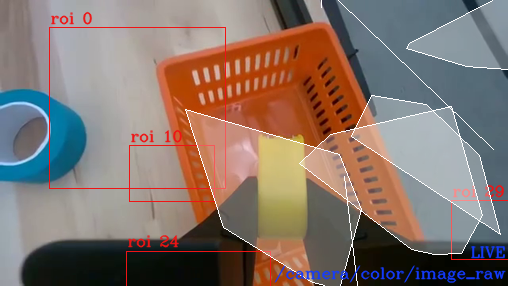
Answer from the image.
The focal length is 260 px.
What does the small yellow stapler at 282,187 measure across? 1.7 cm
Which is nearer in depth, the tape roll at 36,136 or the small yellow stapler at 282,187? The small yellow stapler
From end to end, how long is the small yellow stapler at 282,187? 3.5 cm
